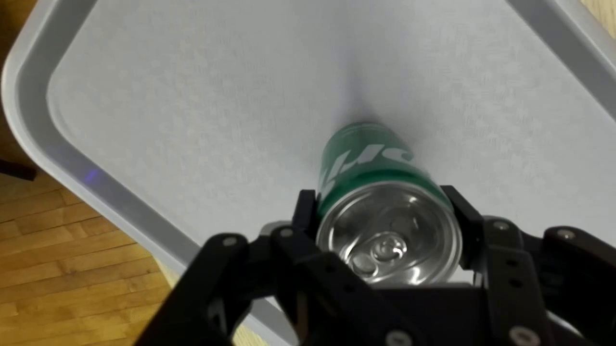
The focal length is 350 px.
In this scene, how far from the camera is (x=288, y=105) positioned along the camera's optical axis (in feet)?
0.776

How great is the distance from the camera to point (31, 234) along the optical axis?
3.856 ft

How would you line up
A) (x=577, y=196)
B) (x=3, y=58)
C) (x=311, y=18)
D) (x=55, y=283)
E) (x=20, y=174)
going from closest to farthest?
1. (x=311, y=18)
2. (x=577, y=196)
3. (x=3, y=58)
4. (x=20, y=174)
5. (x=55, y=283)

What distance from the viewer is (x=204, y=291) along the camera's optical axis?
9.3cm

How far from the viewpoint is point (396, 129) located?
23.5 centimetres

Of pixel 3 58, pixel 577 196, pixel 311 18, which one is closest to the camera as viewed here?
pixel 311 18

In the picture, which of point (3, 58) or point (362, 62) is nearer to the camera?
point (362, 62)

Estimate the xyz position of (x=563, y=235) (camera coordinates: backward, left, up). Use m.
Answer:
(-0.117, -0.084, -0.022)

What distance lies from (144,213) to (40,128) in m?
0.092

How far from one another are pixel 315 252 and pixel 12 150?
4.410ft

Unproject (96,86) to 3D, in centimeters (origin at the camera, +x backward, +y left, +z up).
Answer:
(-24.5, 14.9, 5.7)

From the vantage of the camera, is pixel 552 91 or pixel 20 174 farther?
pixel 20 174

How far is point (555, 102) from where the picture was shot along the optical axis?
0.726 feet

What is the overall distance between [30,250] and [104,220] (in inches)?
12.35

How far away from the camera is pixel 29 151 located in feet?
0.813

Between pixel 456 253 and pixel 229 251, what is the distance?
8.5 cm

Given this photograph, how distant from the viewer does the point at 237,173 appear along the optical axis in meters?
0.255

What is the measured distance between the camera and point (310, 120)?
0.238 m

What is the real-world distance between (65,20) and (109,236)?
1.097 meters

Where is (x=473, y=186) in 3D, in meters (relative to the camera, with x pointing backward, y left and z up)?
(-0.243, -0.112, -0.012)

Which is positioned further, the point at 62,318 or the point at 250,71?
the point at 62,318

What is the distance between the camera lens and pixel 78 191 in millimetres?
256
